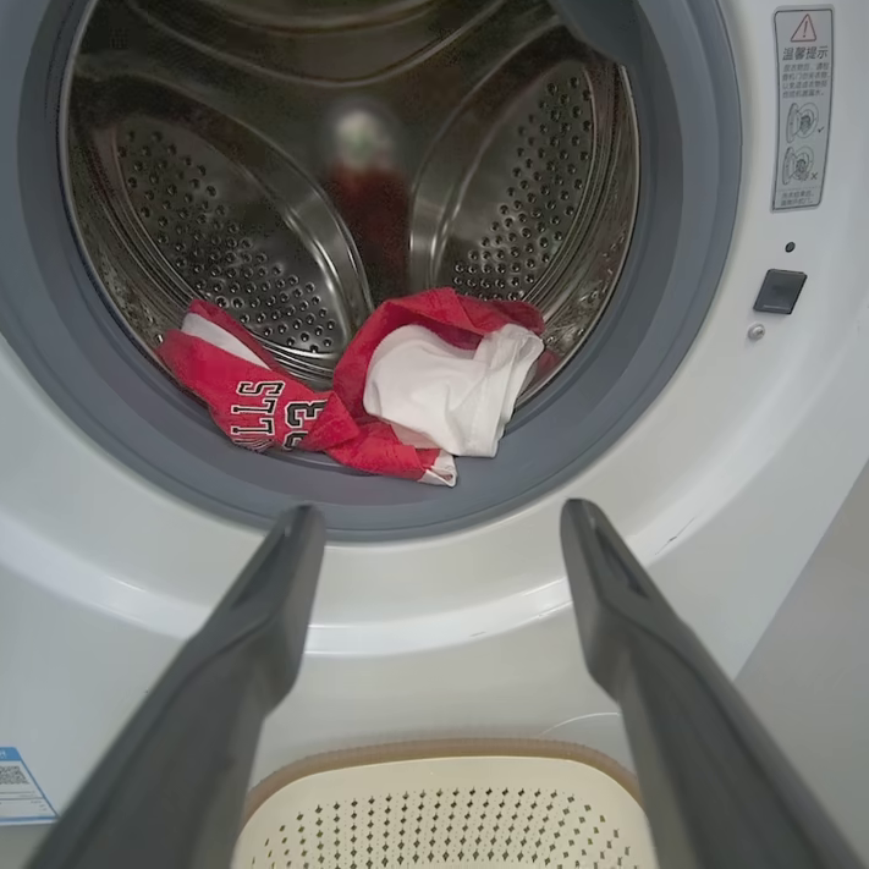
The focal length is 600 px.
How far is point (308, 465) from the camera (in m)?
0.372
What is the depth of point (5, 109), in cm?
21.0
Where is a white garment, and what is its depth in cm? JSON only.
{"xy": [441, 390], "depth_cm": 38.7}
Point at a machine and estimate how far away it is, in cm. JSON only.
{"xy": [702, 164], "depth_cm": 26.0}
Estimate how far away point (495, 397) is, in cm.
37.4
